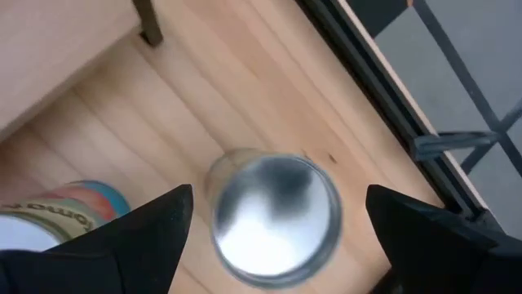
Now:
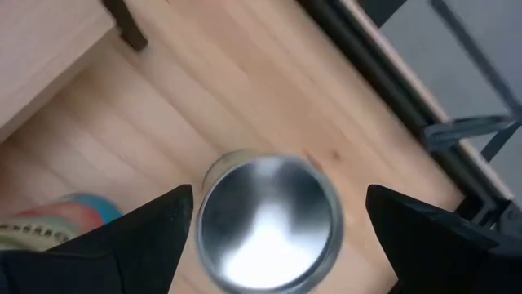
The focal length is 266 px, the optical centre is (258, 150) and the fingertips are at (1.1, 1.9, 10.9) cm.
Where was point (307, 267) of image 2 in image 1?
[306, 257]
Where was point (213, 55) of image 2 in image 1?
[223, 54]
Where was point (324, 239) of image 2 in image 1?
[321, 233]
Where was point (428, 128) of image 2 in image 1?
[417, 139]
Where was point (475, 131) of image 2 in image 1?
[458, 145]
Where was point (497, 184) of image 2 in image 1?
[474, 194]
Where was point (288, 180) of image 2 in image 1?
[293, 178]
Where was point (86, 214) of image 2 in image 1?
[97, 200]
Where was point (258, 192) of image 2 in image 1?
[265, 188]
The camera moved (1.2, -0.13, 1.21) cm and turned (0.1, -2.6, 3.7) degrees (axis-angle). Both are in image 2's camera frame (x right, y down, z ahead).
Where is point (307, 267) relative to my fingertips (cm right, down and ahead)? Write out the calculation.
In image 1: (306, 257)
Lens distortion: small
With the camera's turn undone = (306, 257) rotated by (-0.1, 2.6, -3.7) degrees = (326, 255)
Shift in x = 326 - 307 = 19 px
Pixels from centre = 326 - 258 = 68 px
Depth = (focal length * move right - pixels from centre * move ahead) / shift = (266 * 1.2 - 68 * 1.21) / 19 = (319.2 - 82.28) / 19 = 236.92 / 19 = 12.5 cm
Right of the camera = (x - centre x) * depth / focal length = (307 - 258) * 12.5 / 266 = 2.3 cm
Down from the camera = (y - centre y) * depth / focal length = (267 - 150) * 12.5 / 266 = 5.5 cm
From the fingertips = (right, down, depth) - fingertips = (2.3, 5.5, 12.5) - (1.1, 1.9, 10.9) = (1.2, 3.6, 1.6) cm
Between the fingers? no
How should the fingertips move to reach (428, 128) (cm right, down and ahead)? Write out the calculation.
In image 1: (417, 139)
Lens distortion: small
With the camera's turn undone = (417, 139) rotated by (-0.1, 2.6, -3.7) degrees = (433, 128)
Shift in x = 433 - 428 = 5 px, too small to triangulate
Estimated depth ≈ 21.6 cm
Right of the camera ≈ 14.0 cm
Down from the camera ≈ -1.8 cm
From the fingertips = (right, down, depth) - fingertips = (14.0, -1.8, 21.6) - (1.1, 1.9, 10.9) = (12.9, -3.7, 10.7) cm
Between the fingers? no
